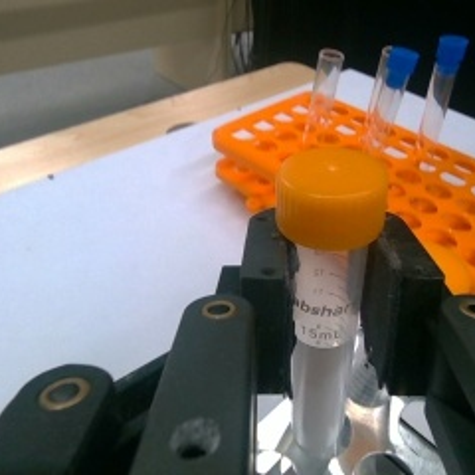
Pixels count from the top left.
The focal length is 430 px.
- Quick one: depth of the blue-capped tube @ 452,44 in millimetres?
= 250
- Calculate the distance from the blue-capped tube @ 452,44 to the orange cap @ 329,179. [millimetres]
= 213
- To grasp the orange cap @ 329,179, what opening width is needed in millimetres?
= 22
